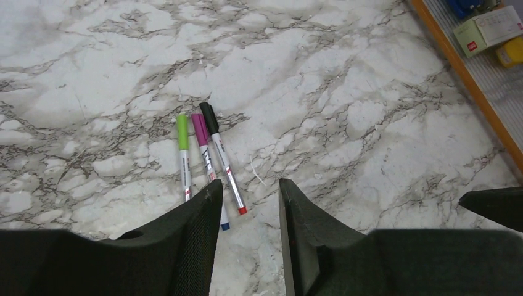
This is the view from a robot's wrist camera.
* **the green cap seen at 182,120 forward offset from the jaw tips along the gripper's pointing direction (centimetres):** 14.4
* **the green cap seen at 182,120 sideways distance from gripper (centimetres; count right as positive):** -8.6
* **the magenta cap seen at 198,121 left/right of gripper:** left
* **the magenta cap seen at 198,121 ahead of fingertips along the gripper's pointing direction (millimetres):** 148
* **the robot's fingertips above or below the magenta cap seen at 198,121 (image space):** below
